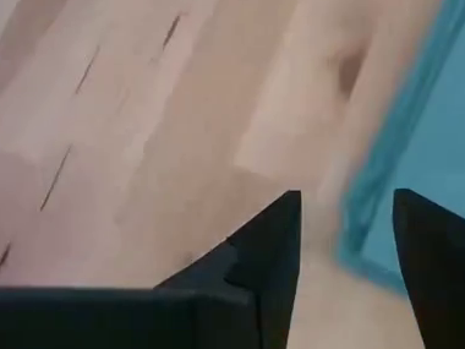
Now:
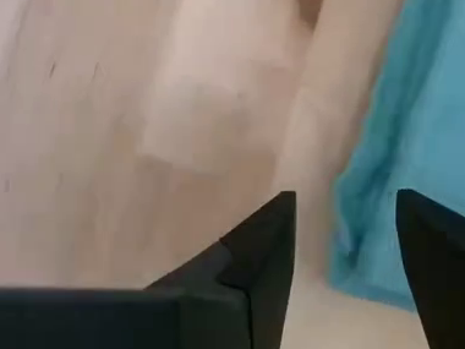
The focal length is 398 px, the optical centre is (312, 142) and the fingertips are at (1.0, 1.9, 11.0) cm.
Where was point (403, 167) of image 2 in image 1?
[397, 173]
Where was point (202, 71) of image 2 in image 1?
[276, 120]
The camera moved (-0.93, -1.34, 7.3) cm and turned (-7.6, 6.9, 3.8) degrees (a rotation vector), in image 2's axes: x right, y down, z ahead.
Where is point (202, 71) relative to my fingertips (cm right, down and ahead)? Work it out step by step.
In image 1: (276, 120)
Lens distortion: small
Without the rotation = (276, 120) rotated by (7.6, -6.9, -3.8) degrees = (223, 70)
Shift in x = 223 - 202 = 21 px
Pixels from centre = 223 - 312 = -89 px
Depth = (focal length * move right - pixels from centre * move ahead) / shift = (398 * (-0.93) - (-89) * 7.3) / 21 = (-370.14 - (-649.7)) / 21 = 279.56 / 21 = 13.3 cm
Right of the camera = (x - centre x) * depth / focal length = (202 - 312) * 13.3 / 398 = -3.7 cm
Down from the camera = (y - centre y) * depth / focal length = (71 - 142) * 13.3 / 398 = -2.4 cm
Offset = (right, down, depth) - fingertips = (-3.7, -2.4, 13.3) - (1.0, 1.9, 11.0) = (-4.7, -4.3, 2.3) cm
Would the fingertips close on that exact spot? no
